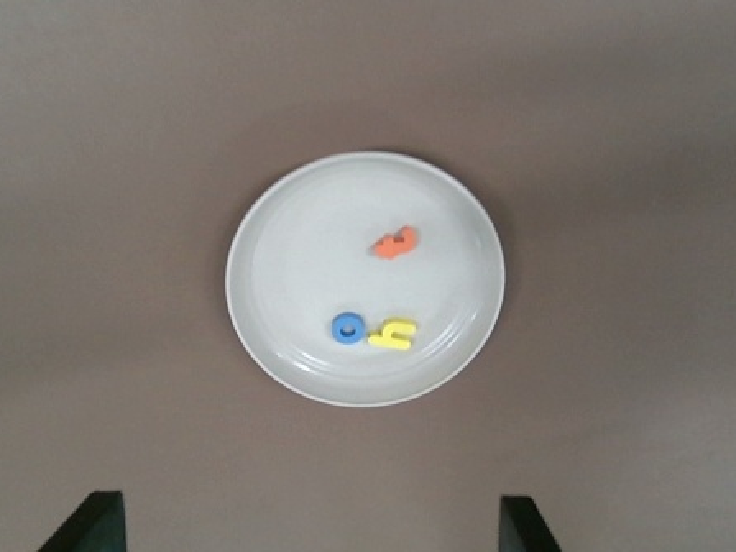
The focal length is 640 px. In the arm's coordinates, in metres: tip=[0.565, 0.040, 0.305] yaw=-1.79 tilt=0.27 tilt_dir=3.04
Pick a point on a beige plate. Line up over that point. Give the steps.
Beige plate: pixel (298, 250)
Spot straight below the gripper: (325, 200)
Error right in the image ≈ -0.021 m
Error up in the image ≈ -0.038 m
Image right, in the arm's axes = (cos(yaw), sin(yaw)) = (cos(-1.79), sin(-1.79)) = (-0.217, -0.976)
Image up, in the arm's axes = (-sin(yaw), cos(yaw)) = (0.976, -0.217)
Move = error right · image right + error up · image up = -0.021 · (-0.217, -0.976) + (-0.038) · (0.976, -0.217) = (-0.033, 0.029) m
New position = tip + move = (0.565, 0.040) + (-0.033, 0.029) = (0.532, 0.069) m
Length of the move = √((-0.033)² + 0.029²) = 0.044 m
Lined up already (within 0.02 m)? 0.044 ≥ 0.02, so no
